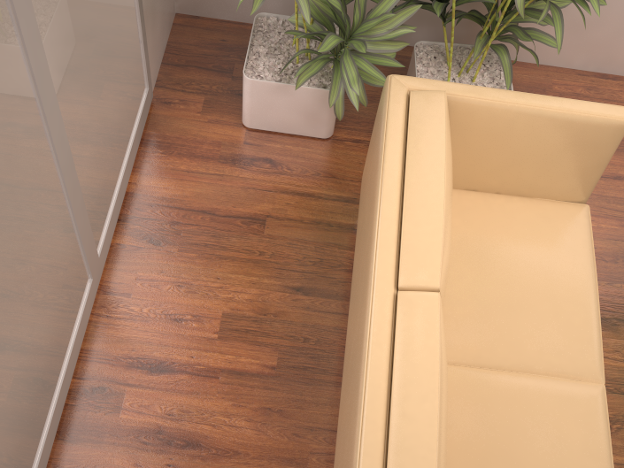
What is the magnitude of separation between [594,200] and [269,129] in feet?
4.94

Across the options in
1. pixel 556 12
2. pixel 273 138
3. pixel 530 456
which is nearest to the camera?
pixel 530 456

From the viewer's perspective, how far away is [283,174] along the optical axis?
351 cm

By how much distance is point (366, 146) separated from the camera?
3654mm

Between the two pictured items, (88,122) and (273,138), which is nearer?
(88,122)

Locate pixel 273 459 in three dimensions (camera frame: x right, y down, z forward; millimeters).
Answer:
(-137, 812, 2752)

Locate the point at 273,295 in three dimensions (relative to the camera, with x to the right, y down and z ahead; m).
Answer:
(-0.15, 0.25, 3.15)

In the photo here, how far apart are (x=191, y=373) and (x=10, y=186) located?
1132 millimetres

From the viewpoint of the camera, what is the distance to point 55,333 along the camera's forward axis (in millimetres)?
2595

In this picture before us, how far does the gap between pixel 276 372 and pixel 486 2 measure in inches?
70.6

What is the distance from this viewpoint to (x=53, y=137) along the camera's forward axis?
234 centimetres

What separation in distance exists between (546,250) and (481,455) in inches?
33.3

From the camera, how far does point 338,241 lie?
10.9 feet

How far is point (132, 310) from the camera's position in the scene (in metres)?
3.05

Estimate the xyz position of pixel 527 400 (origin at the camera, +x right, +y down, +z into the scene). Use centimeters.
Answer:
(70, 54, 253)

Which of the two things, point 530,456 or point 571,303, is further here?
point 571,303

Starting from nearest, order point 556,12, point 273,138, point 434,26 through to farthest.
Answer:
1. point 556,12
2. point 273,138
3. point 434,26

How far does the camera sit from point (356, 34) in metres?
3.15

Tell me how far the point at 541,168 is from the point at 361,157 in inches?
36.3

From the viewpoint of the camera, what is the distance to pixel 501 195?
304 cm

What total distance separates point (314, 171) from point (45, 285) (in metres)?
1.46

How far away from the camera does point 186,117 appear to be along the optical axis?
3654 millimetres

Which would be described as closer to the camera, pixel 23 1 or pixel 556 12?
pixel 23 1
